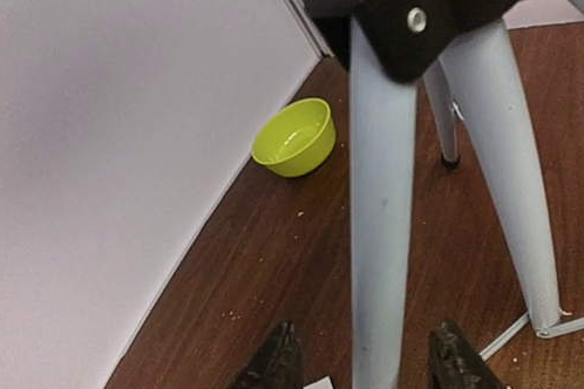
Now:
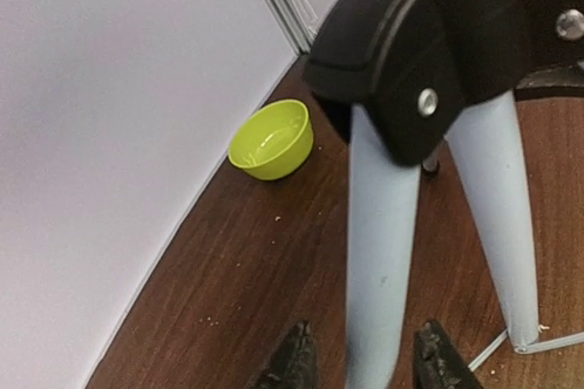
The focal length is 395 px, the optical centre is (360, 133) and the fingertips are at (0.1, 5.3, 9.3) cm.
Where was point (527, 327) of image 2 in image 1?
[547, 307]
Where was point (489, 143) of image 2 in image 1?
[488, 80]
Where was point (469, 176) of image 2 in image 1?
[473, 121]
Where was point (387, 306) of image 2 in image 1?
[388, 236]
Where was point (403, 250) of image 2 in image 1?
[403, 171]
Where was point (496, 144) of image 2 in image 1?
[495, 82]
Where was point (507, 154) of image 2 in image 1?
[508, 94]
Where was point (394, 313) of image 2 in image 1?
[396, 245]
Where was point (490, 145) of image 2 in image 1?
[489, 83]
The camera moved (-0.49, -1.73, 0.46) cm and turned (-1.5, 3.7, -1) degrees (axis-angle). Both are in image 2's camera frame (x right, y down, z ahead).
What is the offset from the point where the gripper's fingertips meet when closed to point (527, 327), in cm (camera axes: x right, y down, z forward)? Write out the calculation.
Match in image 1: (547, 307)
Lens distortion: too large to triangulate
Depth by eye ≈ 18.7 cm
Right of the camera ≈ 9.2 cm
Down from the camera ≈ 10.7 cm
From the fingertips = (right, down, depth) - fingertips = (9.2, 10.7, 18.7) - (0.1, 5.3, 9.3) = (9.1, 5.4, 9.4) cm
Is that point where the fingertips would close? no
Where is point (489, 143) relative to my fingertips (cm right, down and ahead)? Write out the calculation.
Match in image 1: (488, 80)
Lens distortion: small
Corrected for the turn = (488, 80) rotated by (1.5, -3.7, 1) degrees = (462, 73)
Shift in y = 73 - 143 = -70 px
Pixels from centre = 73 - 133 = -60 px
Depth = (focal length * move down - pixels from centre * move ahead) / shift = (395 * (-1.73) - (-60) * 0.46) / (-70) = (-683.35 - (-27.6)) / (-70) = -655.75 / (-70) = 9.4 cm
Right of the camera = (x - centre x) * depth / focal length = (489 - 360) * 9.4 / 395 = 3.1 cm
Down from the camera = (y - centre y) * depth / focal length = (143 - 133) * 9.4 / 395 = 0.2 cm
From the fingertips = (right, down, depth) - fingertips = (3.1, 0.2, 9.4) - (0.1, 5.3, 9.3) = (3.0, -5.1, 0.1) cm
Is that point where the fingertips would close? no
